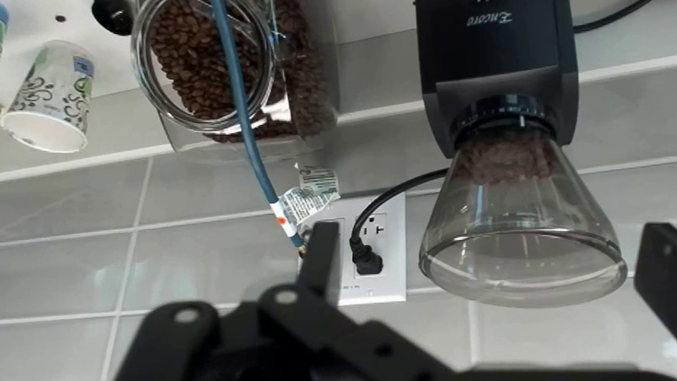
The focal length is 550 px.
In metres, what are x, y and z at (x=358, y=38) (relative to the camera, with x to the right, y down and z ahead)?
(0.025, -0.183, 0.666)

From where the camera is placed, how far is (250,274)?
61.4cm

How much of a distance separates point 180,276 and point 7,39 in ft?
1.211

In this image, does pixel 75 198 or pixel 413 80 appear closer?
pixel 413 80

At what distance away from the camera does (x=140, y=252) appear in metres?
0.691

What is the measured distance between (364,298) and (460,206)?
0.215m

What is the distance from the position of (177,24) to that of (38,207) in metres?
0.418

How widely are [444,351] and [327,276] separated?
1.305 feet

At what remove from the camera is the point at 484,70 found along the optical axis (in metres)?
0.374

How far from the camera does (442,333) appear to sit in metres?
0.501

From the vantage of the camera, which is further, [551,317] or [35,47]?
[35,47]

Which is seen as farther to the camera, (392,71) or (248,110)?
(392,71)

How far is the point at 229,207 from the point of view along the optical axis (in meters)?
0.663

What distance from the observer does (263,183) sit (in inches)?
18.42

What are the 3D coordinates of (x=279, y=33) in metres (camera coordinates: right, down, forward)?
(-0.052, -0.141, 0.501)

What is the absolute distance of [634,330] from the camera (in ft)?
1.435

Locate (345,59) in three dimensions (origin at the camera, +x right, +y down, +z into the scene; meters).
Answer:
(0.009, -0.158, 0.668)

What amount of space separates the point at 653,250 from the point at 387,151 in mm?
464

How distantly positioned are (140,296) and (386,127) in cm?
34.5

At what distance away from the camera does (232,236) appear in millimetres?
645

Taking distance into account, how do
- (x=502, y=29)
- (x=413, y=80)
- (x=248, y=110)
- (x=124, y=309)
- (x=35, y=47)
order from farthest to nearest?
(x=35, y=47) > (x=124, y=309) > (x=413, y=80) > (x=248, y=110) > (x=502, y=29)

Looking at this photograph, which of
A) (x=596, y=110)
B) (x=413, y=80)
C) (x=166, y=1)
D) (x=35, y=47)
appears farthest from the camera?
(x=35, y=47)

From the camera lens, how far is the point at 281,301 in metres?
0.115
